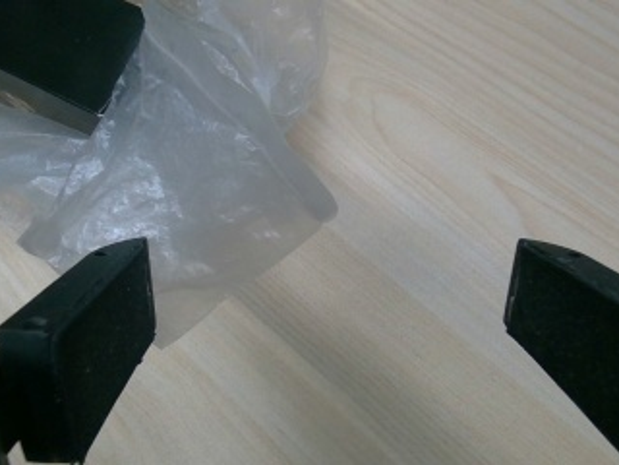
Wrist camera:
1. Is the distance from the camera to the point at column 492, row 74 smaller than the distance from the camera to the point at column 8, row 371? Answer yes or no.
no
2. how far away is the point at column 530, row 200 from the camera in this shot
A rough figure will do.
Roughly 193 millimeters.
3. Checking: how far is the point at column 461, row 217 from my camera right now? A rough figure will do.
Depth: 191 millimeters.
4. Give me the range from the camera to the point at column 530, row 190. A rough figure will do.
Looks like 195 millimeters.
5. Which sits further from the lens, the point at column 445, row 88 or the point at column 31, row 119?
I'd go with the point at column 445, row 88.
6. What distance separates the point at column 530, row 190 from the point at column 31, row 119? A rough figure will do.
That's roughly 228 millimeters.
